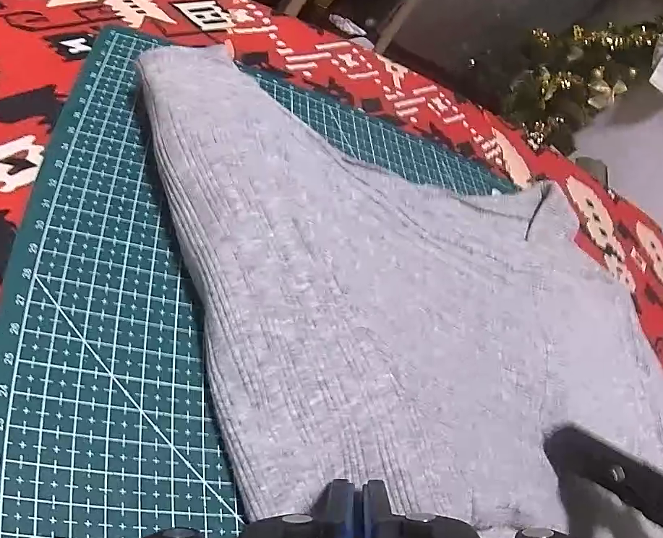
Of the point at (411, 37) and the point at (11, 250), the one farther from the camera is the point at (411, 37).
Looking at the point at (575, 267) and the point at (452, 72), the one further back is the point at (452, 72).
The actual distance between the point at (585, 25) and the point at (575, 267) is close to 149.8 cm.
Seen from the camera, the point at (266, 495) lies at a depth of 14.3 cm.
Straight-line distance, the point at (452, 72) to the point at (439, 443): 177.1 cm.
